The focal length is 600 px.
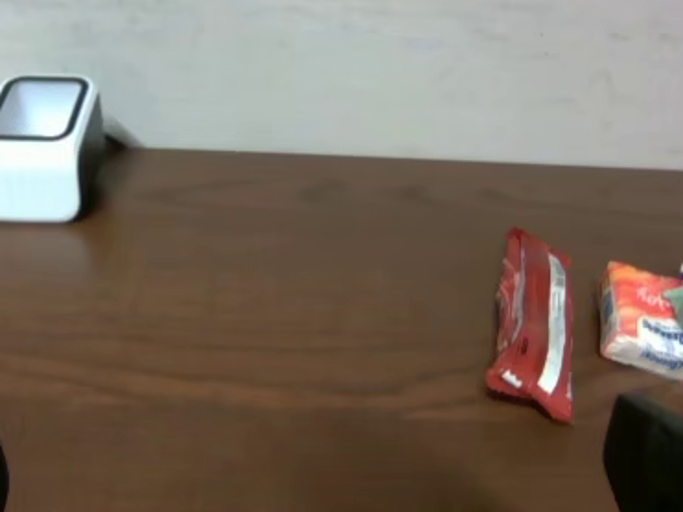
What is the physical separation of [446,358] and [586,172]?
34.8 centimetres

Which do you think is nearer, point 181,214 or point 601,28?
point 181,214

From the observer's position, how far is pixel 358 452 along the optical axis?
0.304m

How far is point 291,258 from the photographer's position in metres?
0.450

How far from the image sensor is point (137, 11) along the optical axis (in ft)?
1.737

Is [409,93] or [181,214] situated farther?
[409,93]

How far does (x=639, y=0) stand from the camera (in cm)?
55.3

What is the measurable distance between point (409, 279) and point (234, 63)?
278mm

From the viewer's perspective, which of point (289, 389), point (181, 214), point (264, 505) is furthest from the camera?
point (181, 214)

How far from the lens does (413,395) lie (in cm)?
34.1

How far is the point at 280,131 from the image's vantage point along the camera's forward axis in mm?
600

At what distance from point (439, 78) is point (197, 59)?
0.759 feet

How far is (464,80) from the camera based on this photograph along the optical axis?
1.912 feet

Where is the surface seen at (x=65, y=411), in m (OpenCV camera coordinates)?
(-0.147, 0.083, 0.307)

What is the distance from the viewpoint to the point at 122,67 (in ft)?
1.823

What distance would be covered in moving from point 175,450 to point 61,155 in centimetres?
25.9

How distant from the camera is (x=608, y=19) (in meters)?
0.560

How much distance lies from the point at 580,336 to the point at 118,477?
291 mm

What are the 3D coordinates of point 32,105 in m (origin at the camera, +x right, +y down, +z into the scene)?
(-0.254, -0.124, 0.468)

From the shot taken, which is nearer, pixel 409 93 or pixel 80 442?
pixel 80 442

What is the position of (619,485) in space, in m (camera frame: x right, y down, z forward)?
(0.041, 0.034, 0.092)

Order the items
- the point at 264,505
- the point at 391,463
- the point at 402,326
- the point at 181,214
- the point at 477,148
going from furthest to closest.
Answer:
the point at 477,148 > the point at 181,214 > the point at 402,326 > the point at 391,463 > the point at 264,505

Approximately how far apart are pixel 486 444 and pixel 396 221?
0.233 meters
